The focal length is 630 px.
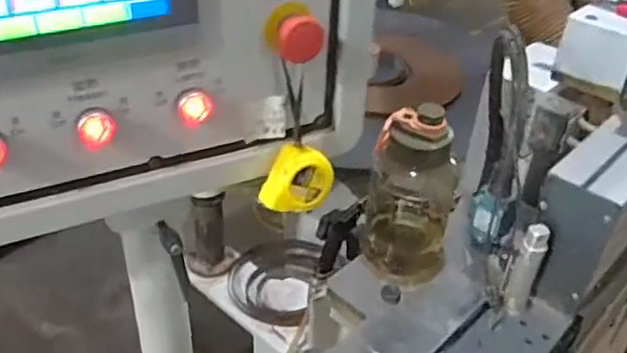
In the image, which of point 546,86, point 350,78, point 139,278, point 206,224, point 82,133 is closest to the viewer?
point 82,133

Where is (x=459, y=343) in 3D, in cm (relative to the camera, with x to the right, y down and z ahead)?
(17.5, 20.0, 76.2)

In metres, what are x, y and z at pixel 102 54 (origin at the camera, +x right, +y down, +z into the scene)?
(-0.159, -0.092, 0.471)

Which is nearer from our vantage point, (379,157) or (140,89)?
(140,89)

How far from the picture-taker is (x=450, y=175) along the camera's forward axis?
30.94 inches

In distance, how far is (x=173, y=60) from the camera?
1.627 ft

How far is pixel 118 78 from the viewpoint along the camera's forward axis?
487 mm

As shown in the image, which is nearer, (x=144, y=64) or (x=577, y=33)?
(x=144, y=64)

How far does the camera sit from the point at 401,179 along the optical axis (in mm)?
805

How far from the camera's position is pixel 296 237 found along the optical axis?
1528 mm

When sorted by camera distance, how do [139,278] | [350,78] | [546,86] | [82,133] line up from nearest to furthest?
[82,133] < [350,78] < [139,278] < [546,86]

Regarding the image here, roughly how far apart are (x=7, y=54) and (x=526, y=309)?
613mm

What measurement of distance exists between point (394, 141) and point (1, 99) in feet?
1.467

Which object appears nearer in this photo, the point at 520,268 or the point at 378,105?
the point at 520,268

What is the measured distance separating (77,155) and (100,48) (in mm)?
89

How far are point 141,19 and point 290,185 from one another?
0.194m

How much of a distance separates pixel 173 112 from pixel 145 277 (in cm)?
22.8

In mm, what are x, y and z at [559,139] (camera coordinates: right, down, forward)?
(321, -48, 835)

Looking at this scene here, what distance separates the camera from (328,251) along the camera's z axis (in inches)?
41.54

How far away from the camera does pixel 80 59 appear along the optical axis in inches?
18.33

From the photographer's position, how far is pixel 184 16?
47.5 centimetres

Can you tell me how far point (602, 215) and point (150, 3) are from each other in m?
0.491

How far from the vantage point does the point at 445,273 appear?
870 mm
